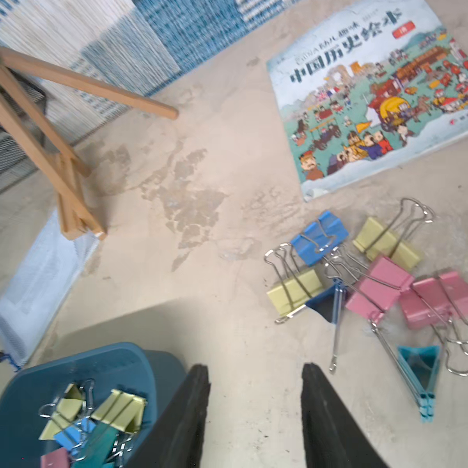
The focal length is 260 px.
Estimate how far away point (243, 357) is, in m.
0.272
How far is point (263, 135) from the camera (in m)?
0.358
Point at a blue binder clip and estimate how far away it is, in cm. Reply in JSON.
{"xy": [325, 233], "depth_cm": 25.5}
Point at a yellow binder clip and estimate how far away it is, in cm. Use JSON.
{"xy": [376, 241], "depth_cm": 24.0}
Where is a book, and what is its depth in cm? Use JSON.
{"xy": [382, 90], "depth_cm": 29.6}
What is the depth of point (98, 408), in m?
0.323
